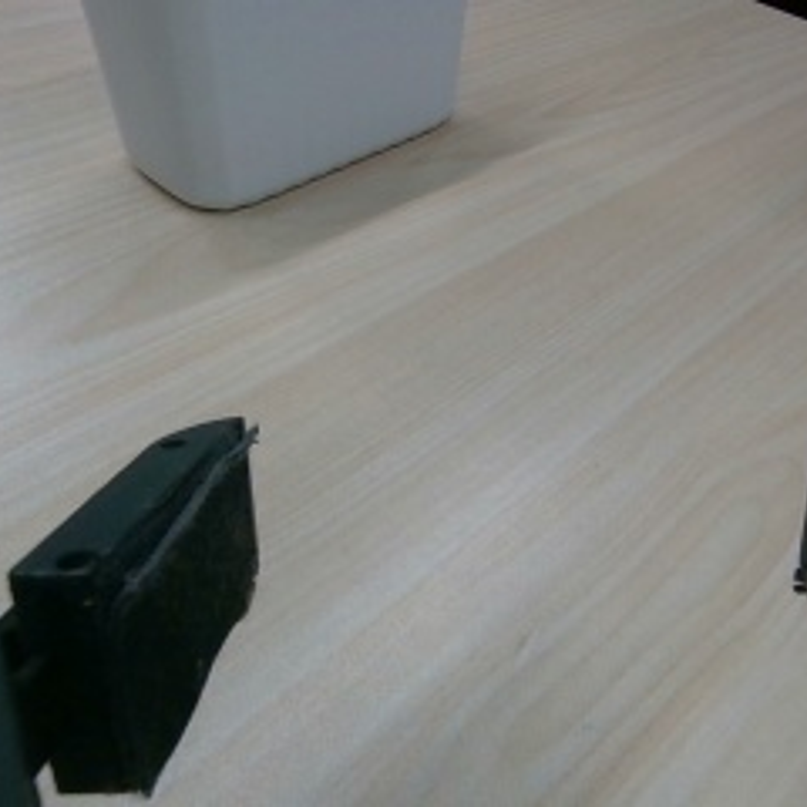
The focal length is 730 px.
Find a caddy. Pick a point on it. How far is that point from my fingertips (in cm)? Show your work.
Where the fingertips would meet: at (536, 452), depth ≈ 11.4 cm
Caddy: at (284, 85), depth ≈ 25.6 cm
Ahead = object depth - fingertip depth = 25.6 - 11.4 = 14.2 cm
Right of the fingertips ≈ -7.7 cm
Down from the fingertips ≈ -12.0 cm
Distance = √(ahead² + right² + down²) = √(14.2² + (-7.7)² + (-12.0)²) = 20.1 cm
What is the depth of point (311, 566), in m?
0.18
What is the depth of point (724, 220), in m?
0.32
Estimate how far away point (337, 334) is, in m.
0.24
